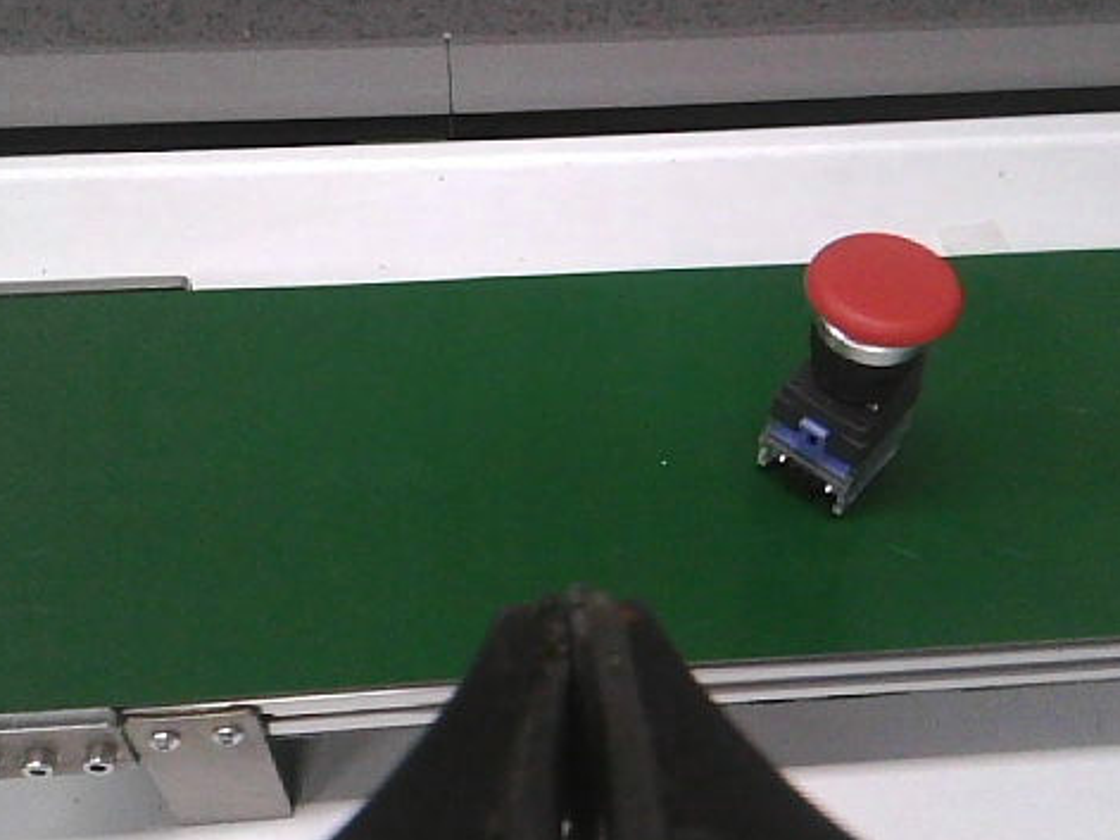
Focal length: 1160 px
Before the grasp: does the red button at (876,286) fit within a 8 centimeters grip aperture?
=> Yes
